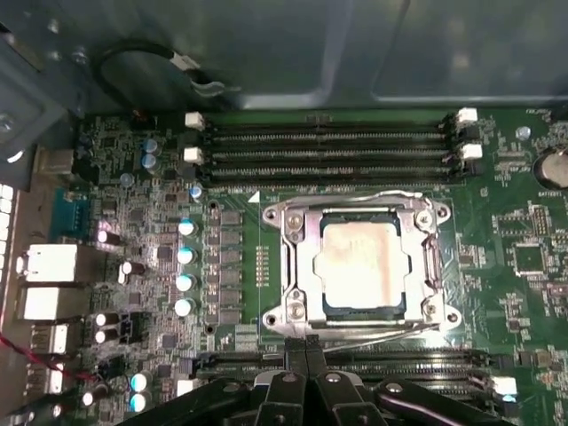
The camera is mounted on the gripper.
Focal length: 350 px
From the camera's viewpoint, is the spot at pixel (x=322, y=403) closer in than the silver cpu cover @ (x=301, y=267)?
yes
What's the distance to the spot at pixel (x=192, y=281) from the camera position? I need it in mm.
180 mm
I'd like the distance from the camera to the spot at pixel (x=116, y=167). I need it in mm.
201 mm
Distance between the spot at pixel (x=192, y=281) and the silver cpu cover @ (x=301, y=267) please
I need it in mm.
56 mm
how much farther is the spot at pixel (x=18, y=410) compared to the spot at pixel (x=216, y=381)
I need it in mm.
49 mm
What is the depth value of the spot at pixel (x=484, y=74)? I need it in mm.
178 mm
From the spot at pixel (x=116, y=167), how far is the spot at pixel (x=484, y=74)? I need it in mm.
204 mm
